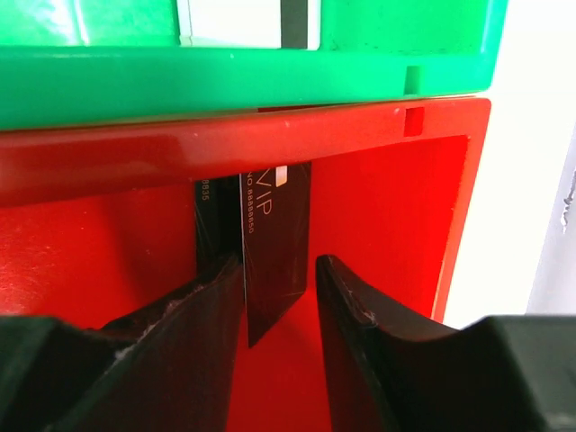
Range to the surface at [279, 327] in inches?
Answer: 6.6 inches
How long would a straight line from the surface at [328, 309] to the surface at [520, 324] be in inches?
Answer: 3.2 inches
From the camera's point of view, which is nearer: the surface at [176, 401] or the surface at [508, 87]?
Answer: the surface at [176, 401]
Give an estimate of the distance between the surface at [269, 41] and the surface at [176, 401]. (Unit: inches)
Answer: 4.7 inches
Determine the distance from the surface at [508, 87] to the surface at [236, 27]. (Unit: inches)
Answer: 8.7 inches
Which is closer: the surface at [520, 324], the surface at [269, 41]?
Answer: the surface at [520, 324]
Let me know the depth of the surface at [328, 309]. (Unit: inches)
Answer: 4.4 inches
